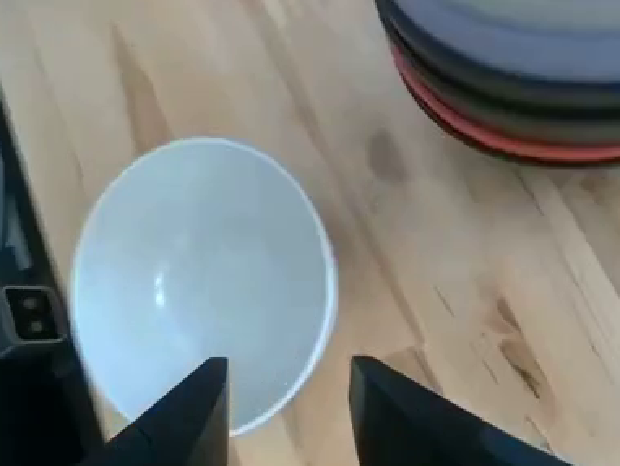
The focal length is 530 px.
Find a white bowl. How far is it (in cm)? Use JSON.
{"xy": [205, 273], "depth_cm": 30.5}
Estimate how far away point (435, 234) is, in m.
0.281
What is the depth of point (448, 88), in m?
0.182
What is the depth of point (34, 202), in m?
0.419
